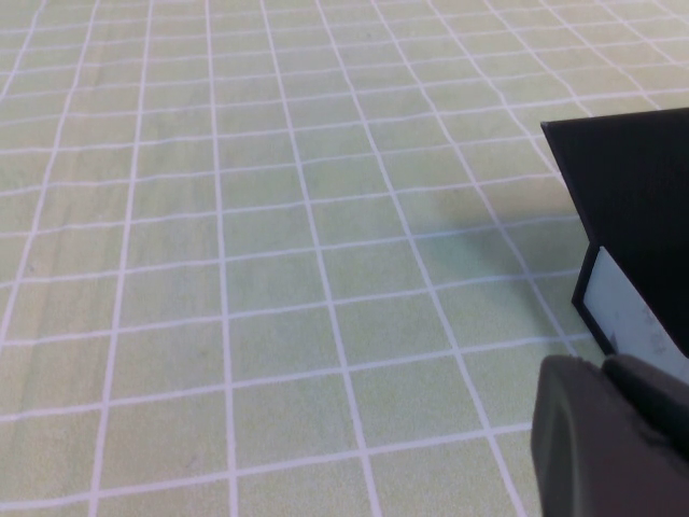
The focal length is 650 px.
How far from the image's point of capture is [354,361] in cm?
28.4

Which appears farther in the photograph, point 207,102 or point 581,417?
point 207,102

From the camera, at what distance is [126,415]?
266 mm

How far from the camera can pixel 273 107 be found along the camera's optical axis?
44.9cm

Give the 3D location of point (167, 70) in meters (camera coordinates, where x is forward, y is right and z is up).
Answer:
(0.491, -0.130, 0.148)

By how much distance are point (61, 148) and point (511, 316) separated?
296 mm

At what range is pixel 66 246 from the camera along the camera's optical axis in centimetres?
34.5

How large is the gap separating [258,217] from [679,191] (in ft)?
0.675

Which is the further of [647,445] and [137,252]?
[137,252]

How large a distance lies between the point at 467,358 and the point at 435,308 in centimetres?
3.2

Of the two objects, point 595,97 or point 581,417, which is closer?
point 581,417

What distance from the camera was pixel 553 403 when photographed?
0.096 m

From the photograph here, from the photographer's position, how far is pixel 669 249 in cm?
25.8

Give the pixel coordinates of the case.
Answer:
[635,206]

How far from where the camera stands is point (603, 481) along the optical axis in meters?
0.061

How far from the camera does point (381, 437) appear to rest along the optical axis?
0.256 metres

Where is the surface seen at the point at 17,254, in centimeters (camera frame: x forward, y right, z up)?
(34.0, -16.7, 0.7)
